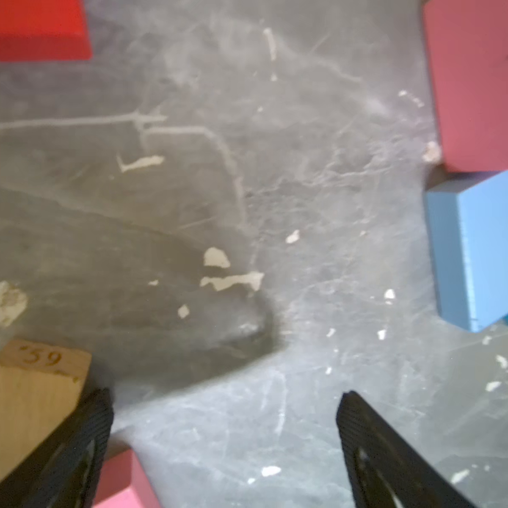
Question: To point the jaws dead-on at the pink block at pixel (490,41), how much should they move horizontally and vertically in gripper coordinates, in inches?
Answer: Right by 3.4 inches, then up by 4.0 inches.

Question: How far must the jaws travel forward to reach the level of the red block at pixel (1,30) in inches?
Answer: 0.6 inches.

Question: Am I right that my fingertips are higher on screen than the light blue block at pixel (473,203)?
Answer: No.

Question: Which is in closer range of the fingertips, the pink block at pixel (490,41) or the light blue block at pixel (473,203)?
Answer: The light blue block.

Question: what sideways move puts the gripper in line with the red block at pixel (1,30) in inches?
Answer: Left by 1.9 inches.

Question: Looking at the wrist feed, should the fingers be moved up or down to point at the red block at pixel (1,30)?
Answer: Up.

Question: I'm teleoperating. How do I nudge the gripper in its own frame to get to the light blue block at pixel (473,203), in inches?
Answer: Right by 3.8 inches, then up by 2.1 inches, then forward by 1.6 inches.

